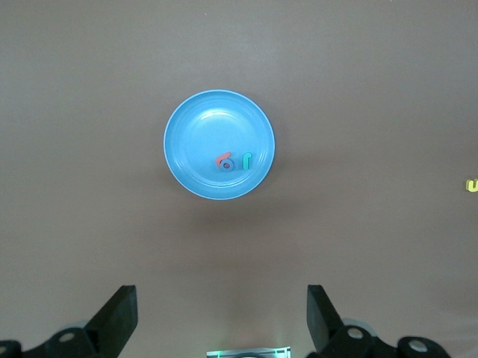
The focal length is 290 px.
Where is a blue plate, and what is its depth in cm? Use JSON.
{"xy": [219, 145], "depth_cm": 52.9}
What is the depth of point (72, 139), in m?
0.529
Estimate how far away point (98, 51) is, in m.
0.492
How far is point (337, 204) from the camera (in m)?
0.569
